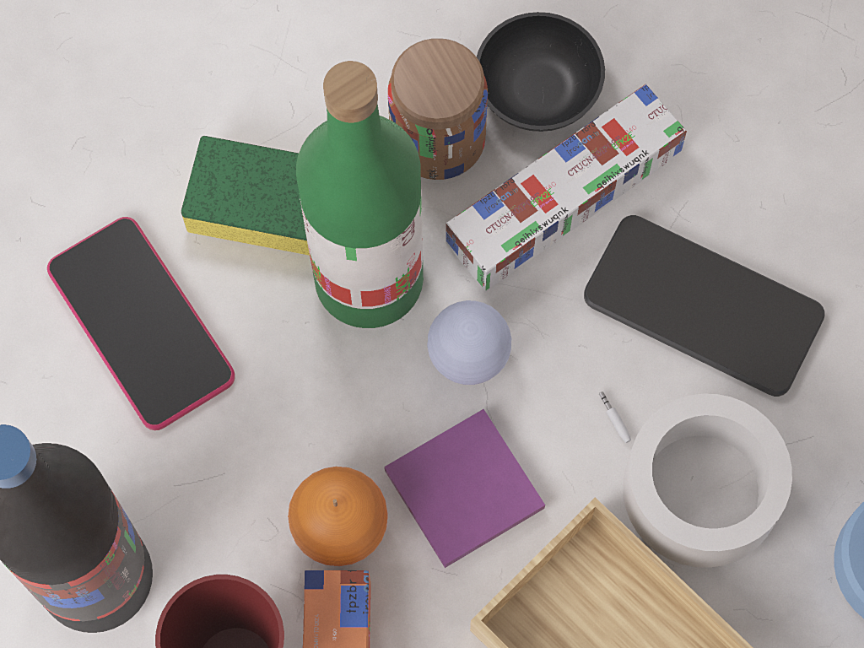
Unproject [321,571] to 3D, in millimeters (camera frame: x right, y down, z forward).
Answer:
(-71, 159, 1296)

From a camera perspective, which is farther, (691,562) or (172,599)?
(691,562)

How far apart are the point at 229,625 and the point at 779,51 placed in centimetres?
56.8

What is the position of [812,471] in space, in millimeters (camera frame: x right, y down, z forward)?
(255, 99, 1358)

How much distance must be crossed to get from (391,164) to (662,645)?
1.217 ft

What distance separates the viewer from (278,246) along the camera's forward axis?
1406 millimetres

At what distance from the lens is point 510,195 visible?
1.38 meters

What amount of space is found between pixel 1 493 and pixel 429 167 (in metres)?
0.44

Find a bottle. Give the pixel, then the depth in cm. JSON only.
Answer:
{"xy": [68, 536], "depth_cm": 113.5}

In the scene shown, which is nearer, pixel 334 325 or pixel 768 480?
pixel 768 480

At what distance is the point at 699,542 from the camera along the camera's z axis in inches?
50.90

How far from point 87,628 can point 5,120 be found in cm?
37.9

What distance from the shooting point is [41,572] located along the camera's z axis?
3.776ft

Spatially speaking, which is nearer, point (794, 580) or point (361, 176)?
point (361, 176)

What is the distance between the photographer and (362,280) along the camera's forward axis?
1.30 m

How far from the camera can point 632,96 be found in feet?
4.62

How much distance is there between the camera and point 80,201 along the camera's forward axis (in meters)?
1.43

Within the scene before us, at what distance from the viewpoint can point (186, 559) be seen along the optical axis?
52.75 inches
